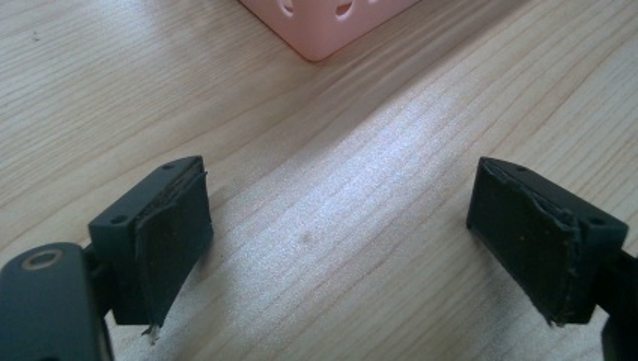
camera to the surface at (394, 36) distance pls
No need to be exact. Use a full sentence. The surface at (394, 36) has a depth from the camera of 14 cm.
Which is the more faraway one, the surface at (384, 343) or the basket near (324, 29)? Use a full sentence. Between the surface at (384, 343) and the basket near (324, 29), the greater distance from the camera belongs to the basket near (324, 29).
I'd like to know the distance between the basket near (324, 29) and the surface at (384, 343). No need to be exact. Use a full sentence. The estimated distance from the surface at (384, 343) to the basket near (324, 29) is 11 cm.
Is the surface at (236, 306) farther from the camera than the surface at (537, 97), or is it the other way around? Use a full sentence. Between the surface at (537, 97) and the surface at (236, 306), the one that lies farther from the camera is the surface at (537, 97).
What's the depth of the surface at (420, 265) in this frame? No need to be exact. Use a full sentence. The surface at (420, 265) has a depth from the camera of 10 cm.
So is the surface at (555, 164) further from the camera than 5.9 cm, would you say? Yes.
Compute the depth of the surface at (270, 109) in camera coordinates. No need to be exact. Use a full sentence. Looking through the camera, the surface at (270, 109) is about 12 cm away.
